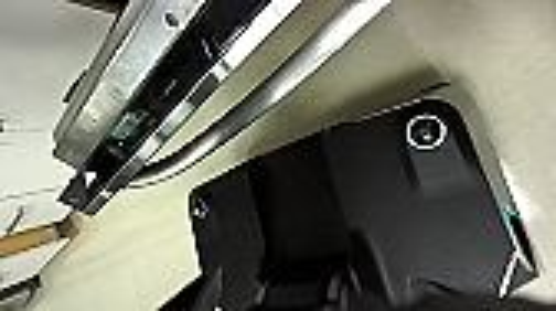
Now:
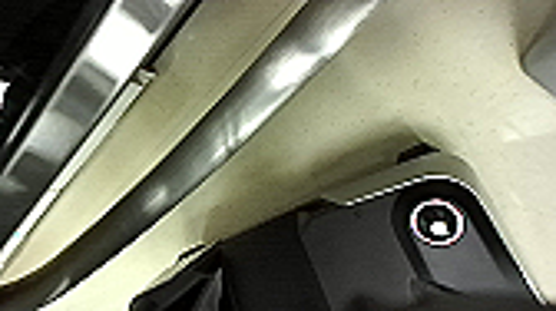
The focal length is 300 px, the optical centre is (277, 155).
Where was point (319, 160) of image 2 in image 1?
[350, 97]
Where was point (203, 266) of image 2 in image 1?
[248, 169]
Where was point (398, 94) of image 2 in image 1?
[428, 39]
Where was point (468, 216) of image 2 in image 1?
[451, 128]
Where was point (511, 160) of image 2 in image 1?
[521, 103]
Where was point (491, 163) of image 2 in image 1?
[503, 105]
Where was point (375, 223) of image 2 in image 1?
[378, 131]
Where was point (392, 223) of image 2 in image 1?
[390, 131]
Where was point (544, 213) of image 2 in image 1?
[543, 151]
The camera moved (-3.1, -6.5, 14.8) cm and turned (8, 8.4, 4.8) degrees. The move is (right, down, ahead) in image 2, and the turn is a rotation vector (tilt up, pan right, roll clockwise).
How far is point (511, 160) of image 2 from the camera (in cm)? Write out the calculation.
Match in image 1: (521, 103)
Lens distortion: small
With the camera's turn undone = (521, 103) rotated by (-8, -8.4, -4.8) degrees = (449, 132)
Shift in x = 449 - 511 = -62 px
Pixels from centre = 449 - 277 = 172 px
Depth = (focal length * move right - pixels from centre * move ahead) / shift = (300 * (-3.1) - 172 * 14.8) / (-62) = (-930 - 2545.6) / (-62) = -3475.6 / (-62) = 56.1 cm
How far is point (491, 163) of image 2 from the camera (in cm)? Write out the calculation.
Match in image 1: (503, 105)
Lens distortion: small
With the camera's turn undone = (503, 105) rotated by (-8, -8.4, -4.8) degrees = (435, 135)
Shift in x = 435 - 491 = -56 px
Pixels from centre = 435 - 277 = 158 px
Depth = (focal length * move right - pixels from centre * move ahead) / shift = (300 * (-3.1) - 158 * 14.8) / (-56) = (-930 - 2338.4) / (-56) = -3268.4 / (-56) = 58.4 cm
